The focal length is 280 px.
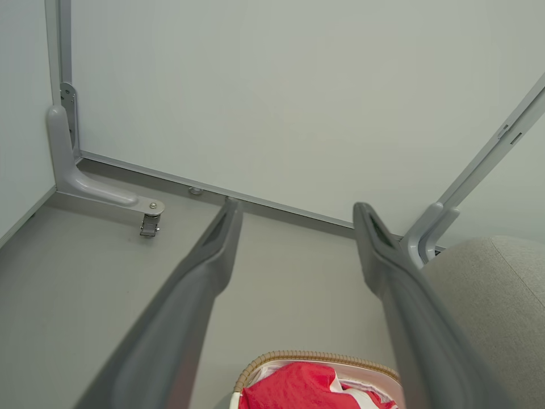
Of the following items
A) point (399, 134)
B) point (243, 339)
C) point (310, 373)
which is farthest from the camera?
point (399, 134)

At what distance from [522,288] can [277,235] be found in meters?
0.52

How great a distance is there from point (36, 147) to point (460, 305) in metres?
0.80

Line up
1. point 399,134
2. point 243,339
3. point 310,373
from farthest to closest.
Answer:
1. point 399,134
2. point 243,339
3. point 310,373

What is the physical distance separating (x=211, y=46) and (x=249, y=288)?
50.0cm

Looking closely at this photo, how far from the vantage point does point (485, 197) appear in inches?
30.71

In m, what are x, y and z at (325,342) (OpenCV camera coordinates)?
(0.109, 0.283, 0.553)

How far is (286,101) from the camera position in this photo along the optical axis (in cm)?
63.3

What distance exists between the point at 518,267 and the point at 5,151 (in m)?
0.84

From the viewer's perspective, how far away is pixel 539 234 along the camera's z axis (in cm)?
86.3

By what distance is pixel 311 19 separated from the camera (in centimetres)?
53.7

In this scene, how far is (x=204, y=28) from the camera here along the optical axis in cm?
55.1

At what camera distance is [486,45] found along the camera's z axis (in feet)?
1.80

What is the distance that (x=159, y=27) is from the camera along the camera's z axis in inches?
21.69

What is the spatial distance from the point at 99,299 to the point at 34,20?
1.426 feet

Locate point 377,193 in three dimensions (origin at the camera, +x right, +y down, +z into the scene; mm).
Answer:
(298, -30, 774)

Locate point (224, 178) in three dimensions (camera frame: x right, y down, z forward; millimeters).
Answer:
(-126, -69, 759)

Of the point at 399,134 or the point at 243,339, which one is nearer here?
the point at 243,339

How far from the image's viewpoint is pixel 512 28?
0.53 m

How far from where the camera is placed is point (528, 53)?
0.55 metres

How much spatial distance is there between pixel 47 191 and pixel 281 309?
1.670 ft

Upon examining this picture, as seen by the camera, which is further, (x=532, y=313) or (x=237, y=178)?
(x=237, y=178)

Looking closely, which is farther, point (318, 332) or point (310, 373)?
point (318, 332)
